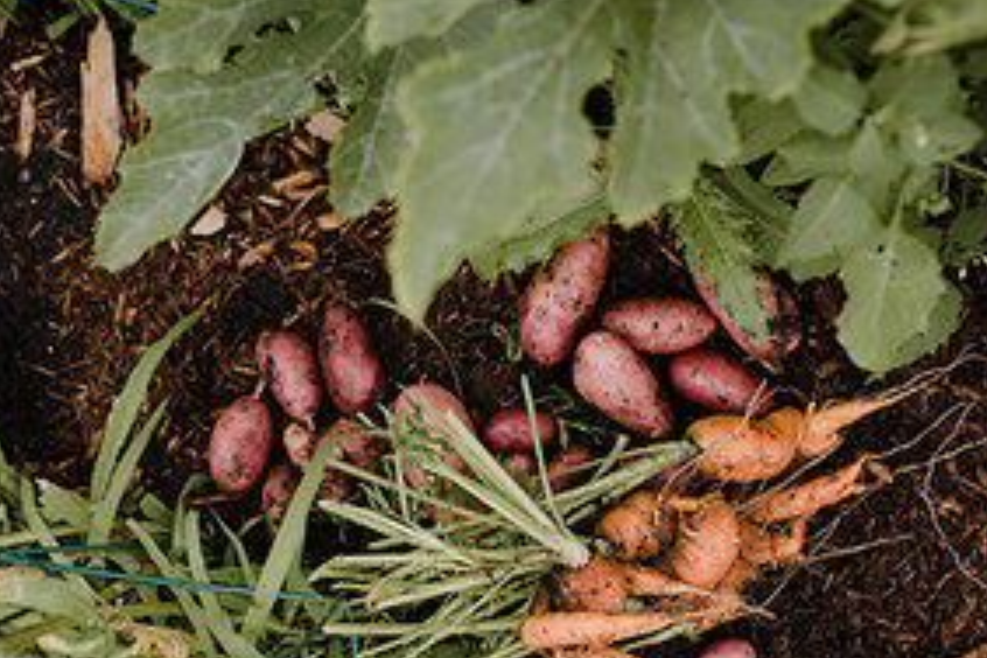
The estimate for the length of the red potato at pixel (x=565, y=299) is 8.0cm.
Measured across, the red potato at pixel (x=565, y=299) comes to 3.7cm.
